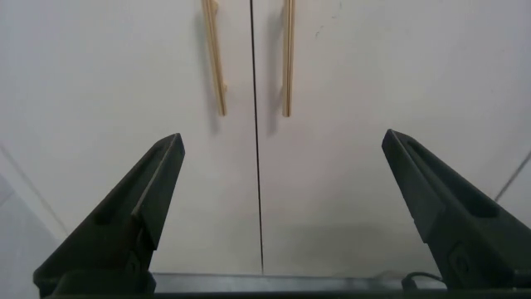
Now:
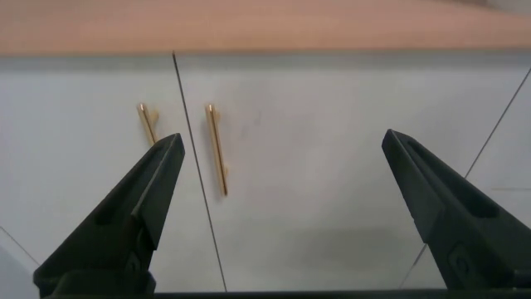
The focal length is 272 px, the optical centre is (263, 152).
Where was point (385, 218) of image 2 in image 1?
[459, 160]
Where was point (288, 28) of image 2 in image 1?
out of view
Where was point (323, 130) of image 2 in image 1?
[416, 29]
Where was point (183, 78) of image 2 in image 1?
out of view
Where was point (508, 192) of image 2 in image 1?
out of view
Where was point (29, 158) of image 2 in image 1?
[53, 73]
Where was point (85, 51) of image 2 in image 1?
out of view
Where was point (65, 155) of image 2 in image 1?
[98, 69]
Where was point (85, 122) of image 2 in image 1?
[127, 16]
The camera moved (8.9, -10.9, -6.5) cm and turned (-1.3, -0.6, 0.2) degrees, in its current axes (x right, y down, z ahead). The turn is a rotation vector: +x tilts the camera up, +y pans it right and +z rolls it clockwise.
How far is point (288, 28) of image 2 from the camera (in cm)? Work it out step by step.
Match in image 1: out of view, so can't triangulate
Depth ≈ 26.3 cm
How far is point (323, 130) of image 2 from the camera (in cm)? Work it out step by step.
Match in image 1: (416, 29)
Lens distortion: small
Corrected for the turn = (416, 29) rotated by (1.3, 0.6, -0.2) degrees = (421, 20)
Parallax in y = 20 − 130 = -110 px
Pixels from centre = 20 − 152 = -132 px
Depth = (focal length × move down − pixels from centre × move ahead) / parallax = (272 × (-10.9) − (-132) × (-6.5)) / (-110) = (-2964.8 − 858) / (-110) = -3822.8 / (-110) = 34.8 cm
